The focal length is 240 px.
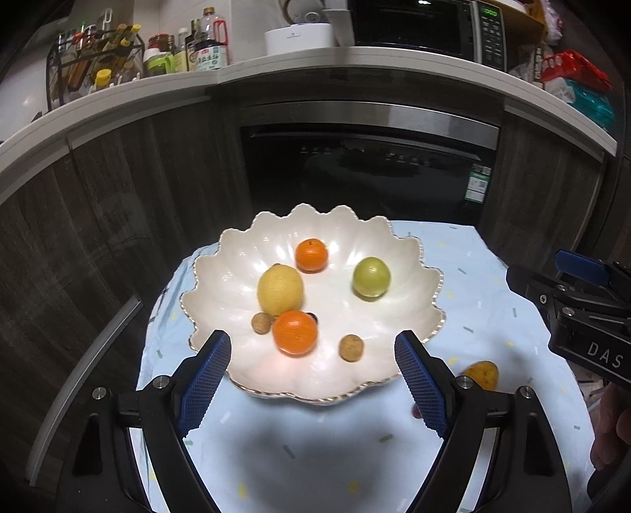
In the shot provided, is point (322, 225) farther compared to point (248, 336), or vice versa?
point (322, 225)

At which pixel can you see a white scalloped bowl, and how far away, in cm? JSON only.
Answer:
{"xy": [410, 260], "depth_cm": 28.6}

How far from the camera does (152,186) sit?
1.255ft

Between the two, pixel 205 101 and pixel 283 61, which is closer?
pixel 283 61

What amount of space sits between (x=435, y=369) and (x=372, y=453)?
0.509 feet

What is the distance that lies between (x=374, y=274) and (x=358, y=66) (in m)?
0.387

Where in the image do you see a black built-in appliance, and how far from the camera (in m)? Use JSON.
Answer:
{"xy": [366, 169], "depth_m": 0.483}

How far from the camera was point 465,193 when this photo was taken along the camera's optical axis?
1.384ft

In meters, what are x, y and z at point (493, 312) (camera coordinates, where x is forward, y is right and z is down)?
(0.264, 0.251, 0.062)

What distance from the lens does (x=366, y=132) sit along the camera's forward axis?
43.0 centimetres

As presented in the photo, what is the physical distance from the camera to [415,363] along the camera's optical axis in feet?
0.282

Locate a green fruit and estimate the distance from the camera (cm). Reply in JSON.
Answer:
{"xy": [370, 276], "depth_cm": 27.6}

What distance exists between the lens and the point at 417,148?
16.10 inches

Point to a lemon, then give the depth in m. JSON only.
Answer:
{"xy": [280, 290], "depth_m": 0.253}

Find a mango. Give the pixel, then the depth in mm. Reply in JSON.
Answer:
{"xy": [480, 374], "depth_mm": 179}

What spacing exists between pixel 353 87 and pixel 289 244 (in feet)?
1.104

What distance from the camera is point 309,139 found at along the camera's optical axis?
1.572ft

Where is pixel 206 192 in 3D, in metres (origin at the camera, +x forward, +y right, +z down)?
(0.533, -0.259, -0.184)

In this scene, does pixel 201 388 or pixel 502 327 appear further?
pixel 502 327

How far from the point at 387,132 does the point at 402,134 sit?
31 millimetres

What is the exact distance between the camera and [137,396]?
62mm

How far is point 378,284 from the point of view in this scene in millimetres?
276
